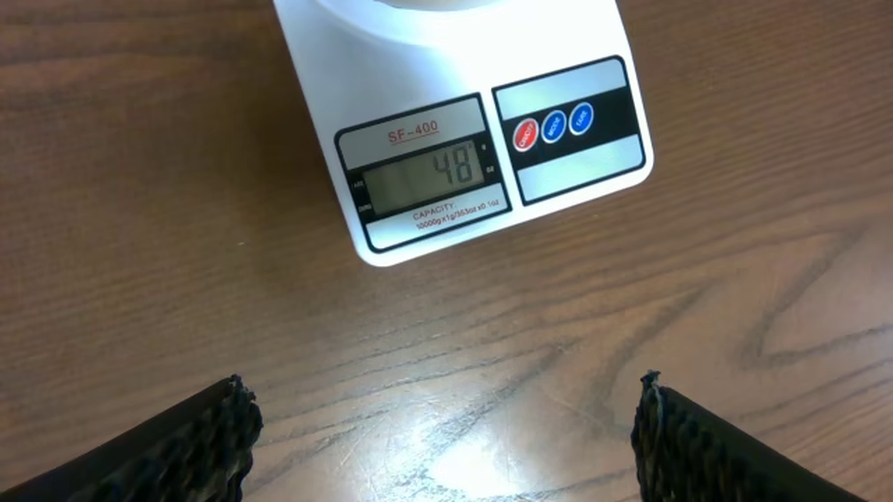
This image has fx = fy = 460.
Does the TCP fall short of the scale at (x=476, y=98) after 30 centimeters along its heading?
no
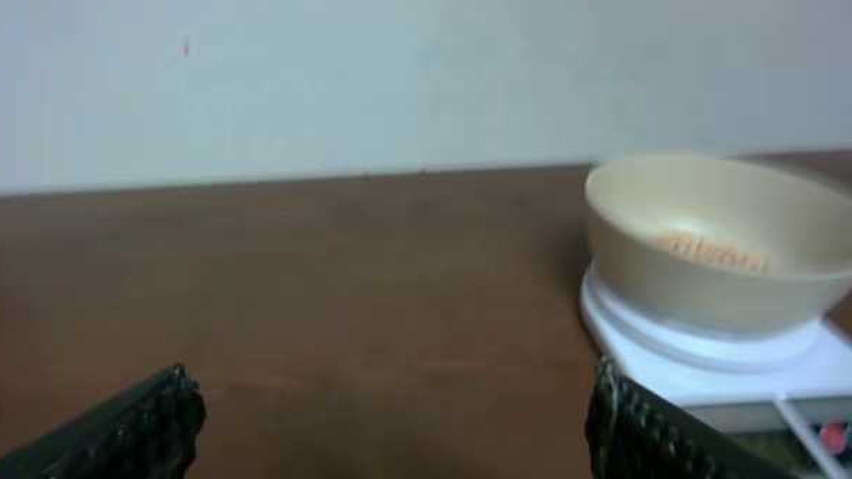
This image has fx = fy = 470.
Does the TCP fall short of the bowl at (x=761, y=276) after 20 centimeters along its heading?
no
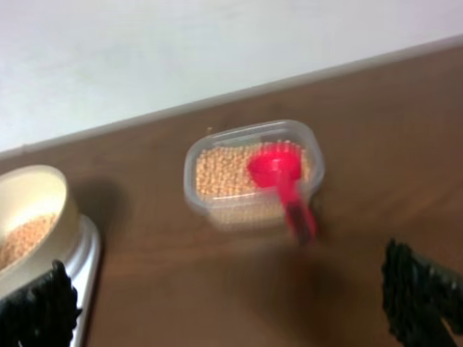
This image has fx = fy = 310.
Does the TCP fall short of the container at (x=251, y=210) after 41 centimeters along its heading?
no
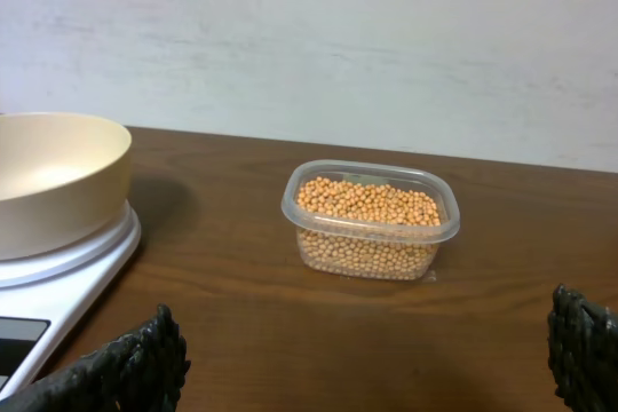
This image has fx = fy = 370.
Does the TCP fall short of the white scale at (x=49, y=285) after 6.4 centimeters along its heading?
yes
